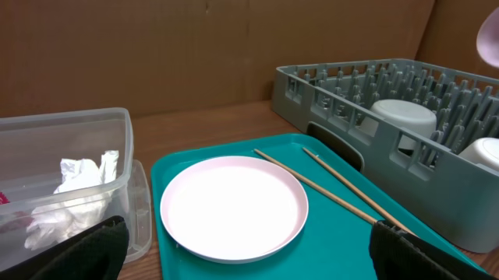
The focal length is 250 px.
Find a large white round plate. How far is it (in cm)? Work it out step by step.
Pixel: (235, 206)
Opposite edges: (160, 210), (307, 210)
Span in pixels = 307 − 160 = 147 px
Physical span ≈ 18.1 cm
Depth = focal length × physical span ÷ span in pixels = 250 × 18.1 ÷ 147 = 30.8 cm
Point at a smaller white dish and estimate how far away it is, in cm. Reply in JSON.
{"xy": [480, 152], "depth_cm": 28.8}
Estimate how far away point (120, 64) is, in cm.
51.5
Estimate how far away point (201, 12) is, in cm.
53.3
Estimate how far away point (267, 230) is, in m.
0.303
